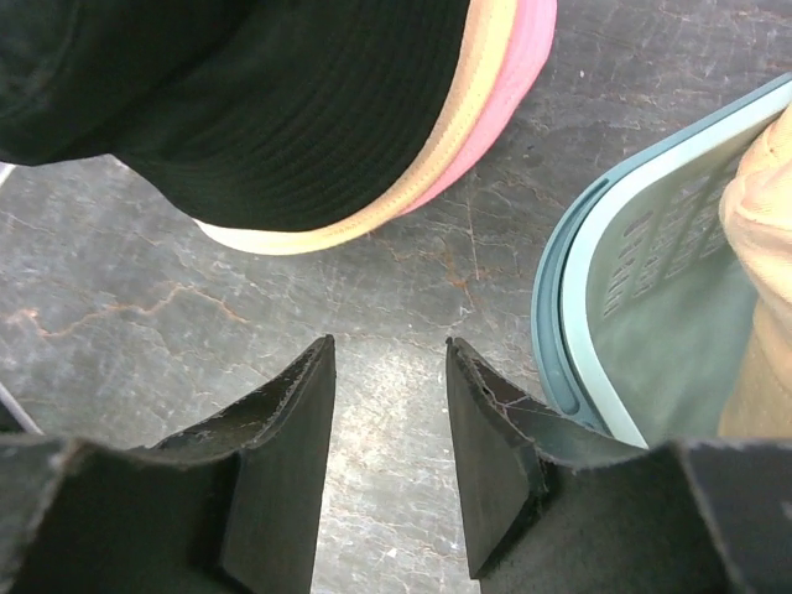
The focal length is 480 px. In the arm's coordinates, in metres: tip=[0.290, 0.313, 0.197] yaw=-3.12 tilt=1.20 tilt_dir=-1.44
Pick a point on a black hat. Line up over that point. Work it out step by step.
Black hat: at (276, 116)
Where the gripper would land: (468, 403)
Offset right in the picture ~ -0.043 m
Offset up in the picture ~ 0.092 m
Picture right, in the arm's axes = (cos(yaw), sin(yaw)) = (cos(-3.12), sin(-3.12)) = (-1.000, -0.022)
Picture up, in the arm's axes = (-sin(yaw), cos(yaw)) = (0.022, -1.000)
Move = offset right * picture right + offset up * picture up = -0.043 * (-1.000, -0.022) + 0.092 * (0.022, -1.000) = (0.045, -0.091) m
Target = tip + move = (0.290, 0.313) + (0.045, -0.091) = (0.335, 0.222) m
Length of the move = sqrt(0.045**2 + (-0.091)**2) = 0.102 m
Lined up to begin with (within 0.02 m)? 0.102 >= 0.02, so no
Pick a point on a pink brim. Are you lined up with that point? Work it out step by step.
Pink brim: at (535, 25)
Where the gripper would land: (468, 403)
Offset right in the picture ~ 0.058 m
Offset up in the picture ~ 0.176 m
Picture right, in the arm's axes = (cos(yaw), sin(yaw)) = (cos(-3.12), sin(-3.12)) = (-1.000, -0.022)
Picture up, in the arm's axes = (-sin(yaw), cos(yaw)) = (0.022, -1.000)
Move = offset right * picture right + offset up * picture up = 0.058 * (-1.000, -0.022) + 0.176 * (0.022, -1.000) = (-0.054, -0.177) m
Target = tip + move = (0.290, 0.313) + (-0.054, -0.177) = (0.236, 0.136) m
Length of the move = sqrt((-0.054)**2 + (-0.177)**2) = 0.185 m
Lined up (within 0.02 m)? 0.185 >= 0.02, so no
